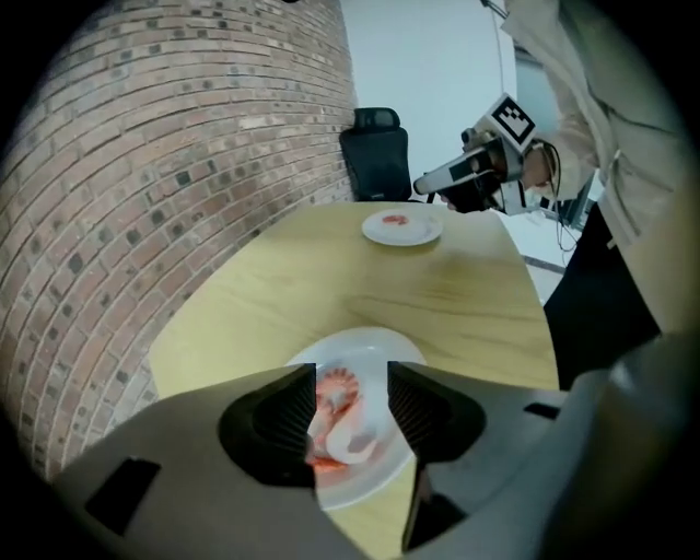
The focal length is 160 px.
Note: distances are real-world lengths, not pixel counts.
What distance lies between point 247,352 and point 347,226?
0.30m

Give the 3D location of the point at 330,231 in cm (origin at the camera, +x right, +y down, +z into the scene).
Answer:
(-4.4, -10.7, 34.9)

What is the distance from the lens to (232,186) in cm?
45.3

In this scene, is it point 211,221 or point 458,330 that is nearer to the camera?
point 458,330

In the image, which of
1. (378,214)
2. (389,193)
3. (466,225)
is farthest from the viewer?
(389,193)

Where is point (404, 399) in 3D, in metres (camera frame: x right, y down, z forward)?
(0.028, 0.063, 0.072)

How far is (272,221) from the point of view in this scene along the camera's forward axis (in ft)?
2.15

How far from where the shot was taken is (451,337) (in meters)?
0.14

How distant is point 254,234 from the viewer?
23.23 inches

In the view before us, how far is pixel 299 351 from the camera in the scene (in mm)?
163

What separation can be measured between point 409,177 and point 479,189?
115.0 centimetres

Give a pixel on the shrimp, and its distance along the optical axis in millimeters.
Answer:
[335, 393], 125 millimeters

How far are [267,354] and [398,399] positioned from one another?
0.15 metres

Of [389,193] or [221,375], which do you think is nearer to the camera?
[221,375]

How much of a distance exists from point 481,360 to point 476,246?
0.630 ft

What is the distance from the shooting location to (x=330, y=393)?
4.94 inches

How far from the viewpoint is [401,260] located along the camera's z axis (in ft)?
0.78

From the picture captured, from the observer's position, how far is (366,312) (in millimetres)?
185
